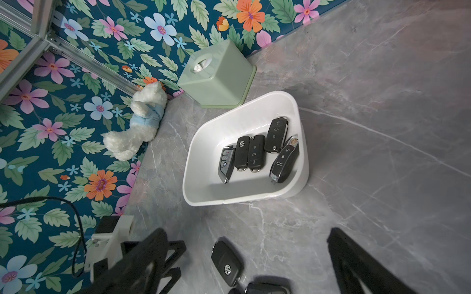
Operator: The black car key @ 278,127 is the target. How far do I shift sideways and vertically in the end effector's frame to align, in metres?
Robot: Go 0.06 metres to the right and 0.02 metres down.
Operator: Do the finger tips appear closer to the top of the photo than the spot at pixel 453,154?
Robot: No.
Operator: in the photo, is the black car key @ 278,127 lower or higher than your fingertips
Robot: The black car key @ 278,127 is higher in the photo.
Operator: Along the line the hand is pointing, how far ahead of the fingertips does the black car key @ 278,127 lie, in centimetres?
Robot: About 22 centimetres along the axis.
